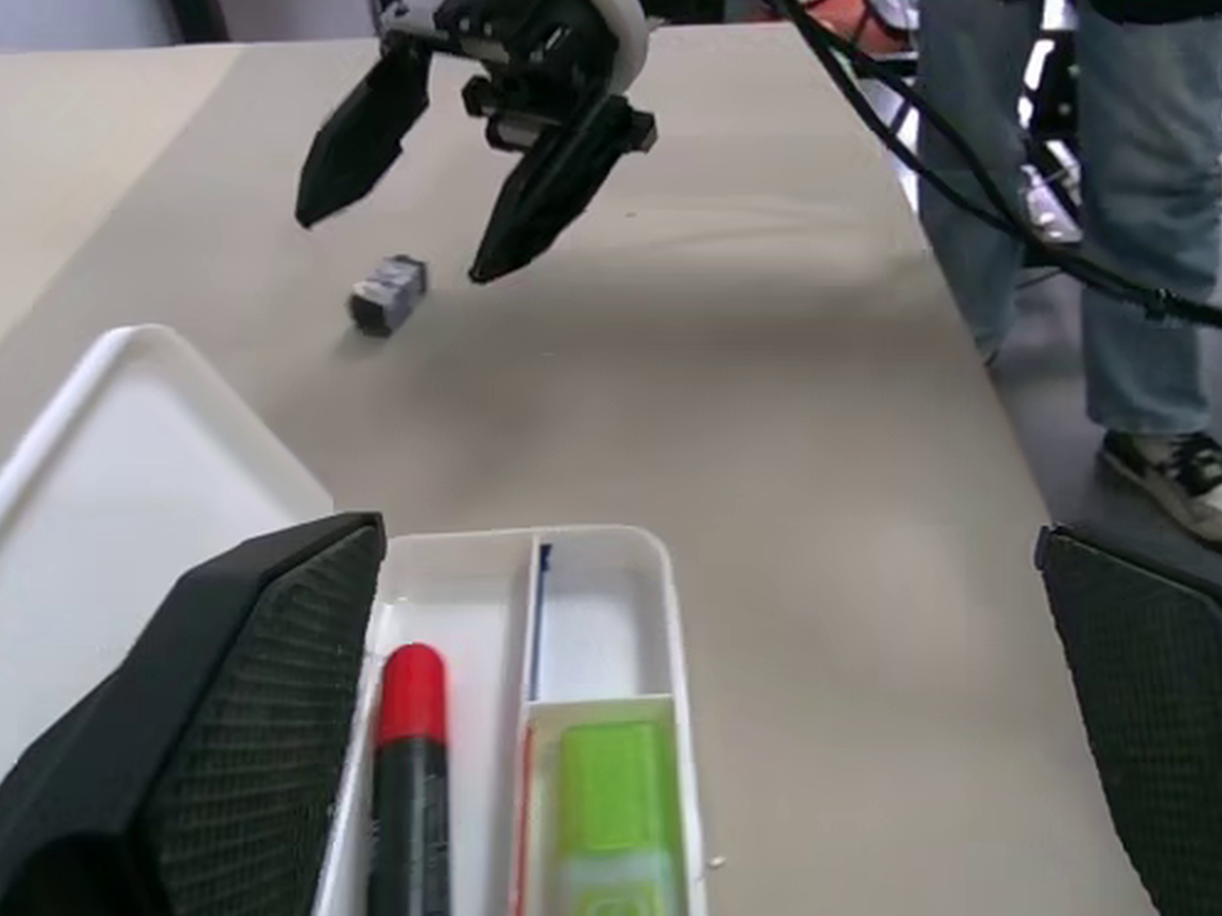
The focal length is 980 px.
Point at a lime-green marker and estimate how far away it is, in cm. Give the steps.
Location: (618, 776)
Edge pixels: (567, 904), (678, 899)
Size in the image = √((678 − 567)² + (904 − 899)²) = 111 px
Physical size ≈ 2.3 cm
Distance = focal length × physical size ÷ size in the image = 980 × 2.3 ÷ 111 = 20.3 cm
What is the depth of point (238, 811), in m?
0.070
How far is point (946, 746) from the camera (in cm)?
23.9
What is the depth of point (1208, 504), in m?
1.067
